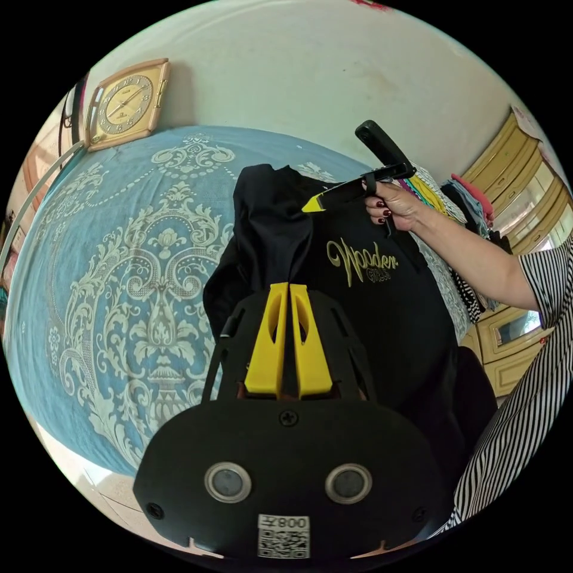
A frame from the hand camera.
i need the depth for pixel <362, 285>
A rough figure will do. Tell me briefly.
0.36 m from the camera.
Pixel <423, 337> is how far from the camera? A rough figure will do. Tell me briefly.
Roughly 0.37 m.
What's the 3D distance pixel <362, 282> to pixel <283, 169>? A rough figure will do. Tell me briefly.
Just about 0.39 m.
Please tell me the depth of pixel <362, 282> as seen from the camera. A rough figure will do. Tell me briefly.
Estimated at 0.36 m.
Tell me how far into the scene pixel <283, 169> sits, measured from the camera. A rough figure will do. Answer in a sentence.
Pixel <283, 169> sits about 0.42 m away.
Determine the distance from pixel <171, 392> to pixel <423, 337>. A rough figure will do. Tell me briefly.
Roughly 0.57 m.
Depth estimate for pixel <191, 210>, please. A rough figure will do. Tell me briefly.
About 0.29 m from the camera.
